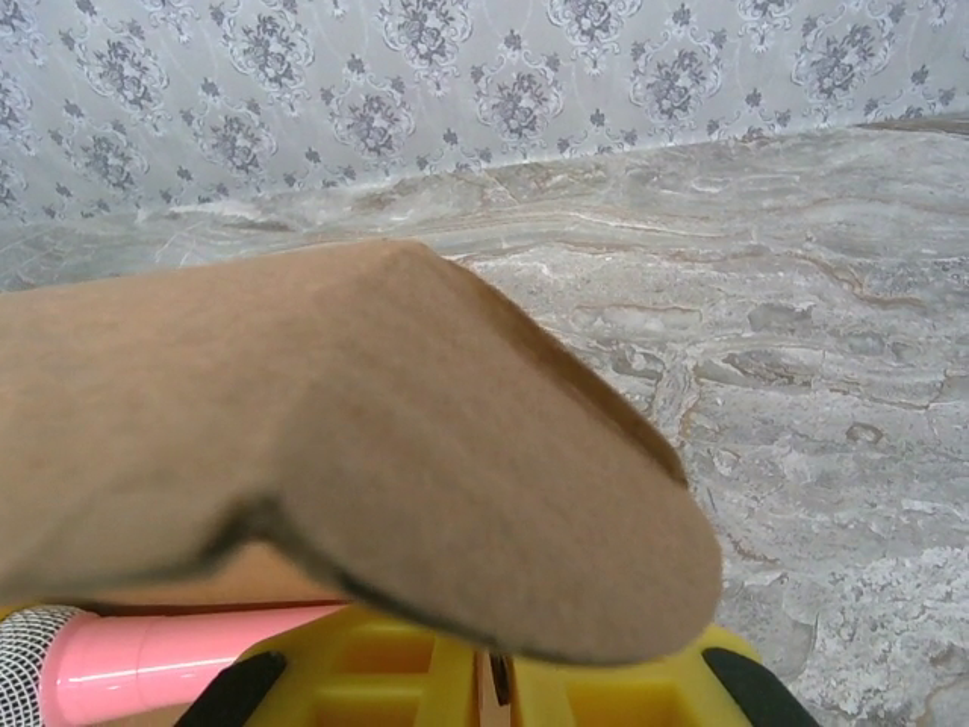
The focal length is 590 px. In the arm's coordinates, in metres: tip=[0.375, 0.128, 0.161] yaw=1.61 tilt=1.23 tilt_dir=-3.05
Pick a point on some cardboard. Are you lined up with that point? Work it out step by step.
Cardboard: at (348, 408)
Where the gripper would land if lowered straight down: (493, 588)
Error right in the picture ≈ -0.001 m
Error up in the picture ≈ -0.011 m (measured parallel to the ground, though from here the point appears above the landing spot)
Picture right, in the arm's axes = (cos(yaw), sin(yaw)) = (cos(1.61), sin(1.61)) = (-0.039, 0.999)
Picture up, in the arm's axes = (-sin(yaw), cos(yaw)) = (-0.999, -0.039)
Move = error right × picture right + error up × picture up = -0.001 × (-0.039, 0.999) + (-0.011) × (-0.999, -0.039) = (0.011, -0.001) m
New position = tip + move = (0.375, 0.128) + (0.011, -0.001) = (0.386, 0.127) m
Distance to move = √(0.011² + (-0.001)²) = 0.011 m
Lined up (within 0.02 m)? 0.011 < 0.02, so yes
